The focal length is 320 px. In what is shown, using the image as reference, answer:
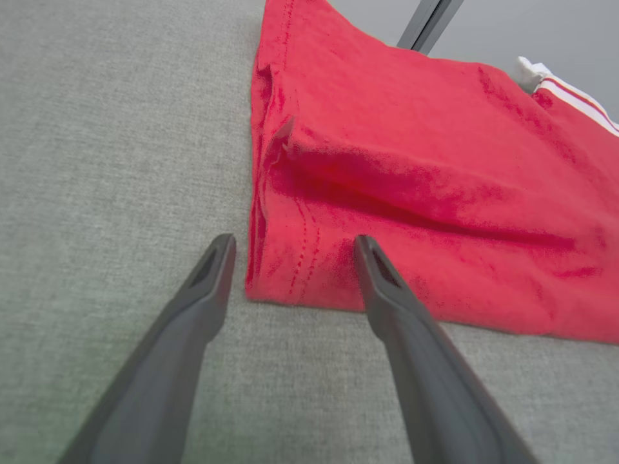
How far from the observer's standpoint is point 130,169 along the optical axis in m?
0.121

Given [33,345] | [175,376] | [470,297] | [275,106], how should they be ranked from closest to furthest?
[175,376] → [33,345] → [470,297] → [275,106]

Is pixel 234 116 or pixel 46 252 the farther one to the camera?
pixel 234 116

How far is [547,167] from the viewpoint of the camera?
216mm

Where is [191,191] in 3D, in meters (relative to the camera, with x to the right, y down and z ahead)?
(-0.047, -0.016, 0.124)

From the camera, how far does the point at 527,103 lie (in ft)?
0.834

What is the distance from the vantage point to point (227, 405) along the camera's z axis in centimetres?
9.3

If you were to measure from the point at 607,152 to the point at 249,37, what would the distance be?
0.996 feet

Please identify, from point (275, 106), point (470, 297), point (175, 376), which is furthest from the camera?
point (275, 106)

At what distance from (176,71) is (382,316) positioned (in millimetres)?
158

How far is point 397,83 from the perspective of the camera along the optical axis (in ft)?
0.712

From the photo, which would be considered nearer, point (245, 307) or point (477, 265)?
point (245, 307)

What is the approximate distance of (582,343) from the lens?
0.145 meters

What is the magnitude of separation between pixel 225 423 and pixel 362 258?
0.205 ft

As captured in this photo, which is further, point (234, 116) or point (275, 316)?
point (234, 116)

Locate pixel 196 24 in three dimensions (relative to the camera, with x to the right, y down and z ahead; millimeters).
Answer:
(-72, -133, 193)

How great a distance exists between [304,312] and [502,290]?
0.086m

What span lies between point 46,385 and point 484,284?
153 millimetres

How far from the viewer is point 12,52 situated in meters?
0.136

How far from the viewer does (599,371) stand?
0.459 ft

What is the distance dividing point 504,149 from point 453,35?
44.0 cm

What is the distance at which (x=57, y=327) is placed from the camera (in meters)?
0.089

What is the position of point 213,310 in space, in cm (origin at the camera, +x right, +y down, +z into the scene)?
(-2.5, 2.0, 8.1)
